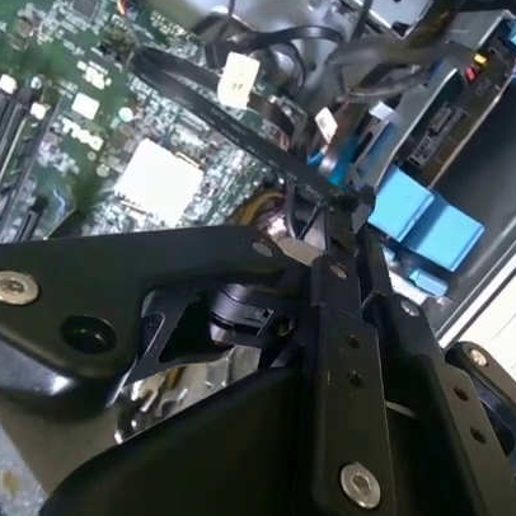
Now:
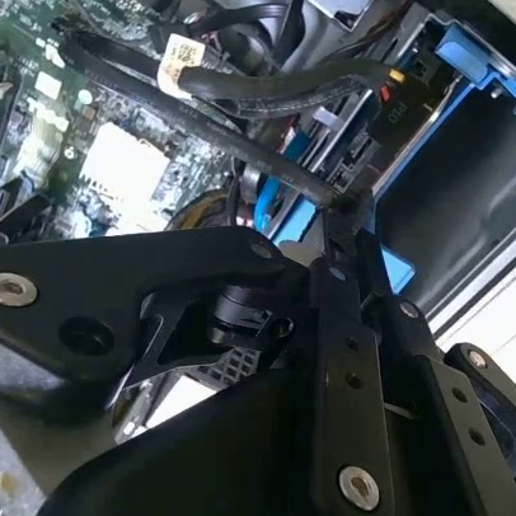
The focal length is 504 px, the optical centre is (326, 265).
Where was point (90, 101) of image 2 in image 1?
[130, 118]
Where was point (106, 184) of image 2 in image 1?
[137, 199]
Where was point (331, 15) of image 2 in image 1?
[388, 26]
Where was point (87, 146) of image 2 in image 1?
[120, 164]
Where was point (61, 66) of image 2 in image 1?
[100, 87]
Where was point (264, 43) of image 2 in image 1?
[297, 62]
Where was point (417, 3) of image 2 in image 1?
[466, 12]
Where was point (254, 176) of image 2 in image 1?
[329, 162]
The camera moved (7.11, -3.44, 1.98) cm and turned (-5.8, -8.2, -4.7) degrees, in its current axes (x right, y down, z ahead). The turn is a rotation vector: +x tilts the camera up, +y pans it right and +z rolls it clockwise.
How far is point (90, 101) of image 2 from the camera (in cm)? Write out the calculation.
In image 1: (130, 118)
Lens distortion: small
With the camera's turn undone = (130, 118) rotated by (5.8, 8.2, 4.7) degrees = (218, 56)
Shift in x = 218 - 90 = 128 px
Pixels from centre = 218 - 326 = -108 px
Depth = (focal length * move right - pixels from centre * move ahead) / shift = (504 * 7.11 - (-108) * 1.98) / 128 = (3583.44 - (-213.84)) / 128 = 3797.28 / 128 = 29.7 cm
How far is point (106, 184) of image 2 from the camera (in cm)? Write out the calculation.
In image 1: (137, 199)
Lens distortion: small
With the camera's turn undone = (137, 199) rotated by (5.8, 8.2, 4.7) degrees = (221, 138)
Shift in x = 221 - 106 = 115 px
Pixels from centre = 221 - 326 = -105 px
Depth = (focal length * move right - pixels from centre * move ahead) / shift = (504 * 7.11 - (-105) * 1.98) / 115 = (3583.44 - (-207.9)) / 115 = 3791.34 / 115 = 33.0 cm
